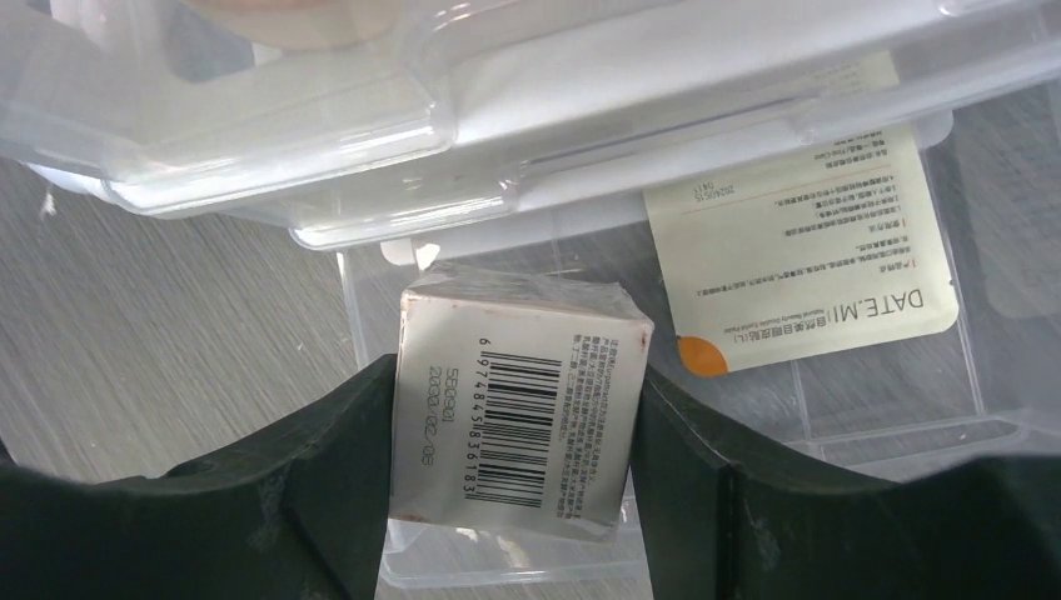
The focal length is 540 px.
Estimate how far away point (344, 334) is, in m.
0.251
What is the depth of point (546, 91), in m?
0.095
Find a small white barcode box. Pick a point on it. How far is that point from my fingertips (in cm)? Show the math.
Where the fingertips would meet: at (512, 372), depth ~ 14.9 cm
Small white barcode box: at (524, 344), depth ~ 11.8 cm
Forward = object depth - fingertip depth = 11.8 - 14.9 = -3.1 cm
Right of the fingertips ~ 0.3 cm
Down from the fingertips ~ -1.0 cm
Straight-line distance = sqrt(forward**2 + right**2 + down**2) = sqrt((-3.1)**2 + 0.3**2 + (-1.0)**2) = 3.3 cm
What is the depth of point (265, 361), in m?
0.258
